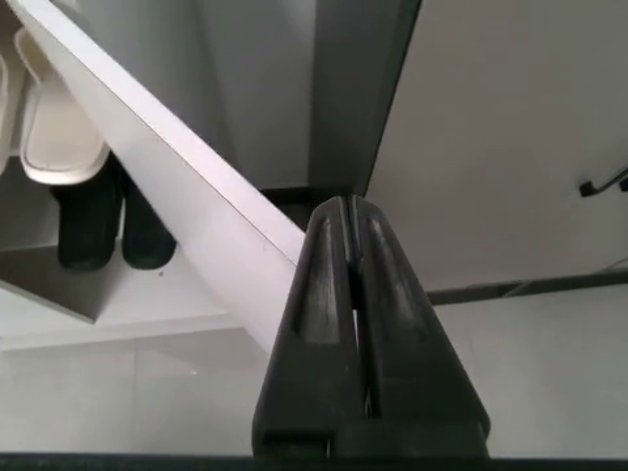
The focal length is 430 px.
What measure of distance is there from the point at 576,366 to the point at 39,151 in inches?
44.27

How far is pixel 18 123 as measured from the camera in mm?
419

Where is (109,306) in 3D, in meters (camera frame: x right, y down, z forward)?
(-0.400, 0.138, 0.832)

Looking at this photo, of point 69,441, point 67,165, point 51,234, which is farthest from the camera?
point 69,441

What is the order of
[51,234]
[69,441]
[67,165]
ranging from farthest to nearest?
[69,441], [51,234], [67,165]

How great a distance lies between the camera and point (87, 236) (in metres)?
0.624

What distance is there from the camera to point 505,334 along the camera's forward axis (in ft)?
3.298

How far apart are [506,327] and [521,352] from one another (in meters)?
0.063

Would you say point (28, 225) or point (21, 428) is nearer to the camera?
point (28, 225)

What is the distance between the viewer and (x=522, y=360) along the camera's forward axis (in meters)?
0.987

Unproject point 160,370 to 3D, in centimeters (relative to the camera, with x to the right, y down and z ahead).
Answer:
(-33.7, 29.5, 93.4)

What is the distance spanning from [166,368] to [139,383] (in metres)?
0.065

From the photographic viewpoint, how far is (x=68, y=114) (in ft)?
1.335

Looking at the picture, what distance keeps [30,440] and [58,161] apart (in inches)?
30.57

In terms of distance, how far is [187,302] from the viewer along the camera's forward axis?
838 mm

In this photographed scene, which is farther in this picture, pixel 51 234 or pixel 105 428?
pixel 105 428

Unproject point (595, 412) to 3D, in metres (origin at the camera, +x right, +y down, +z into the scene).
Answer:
(0.650, 0.410, 0.978)

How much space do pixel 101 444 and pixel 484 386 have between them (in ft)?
2.746

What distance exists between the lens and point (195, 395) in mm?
921

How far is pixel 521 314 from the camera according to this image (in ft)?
3.362

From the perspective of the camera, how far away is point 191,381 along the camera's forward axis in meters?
0.932

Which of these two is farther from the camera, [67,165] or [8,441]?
[8,441]

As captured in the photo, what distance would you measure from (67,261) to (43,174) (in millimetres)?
266
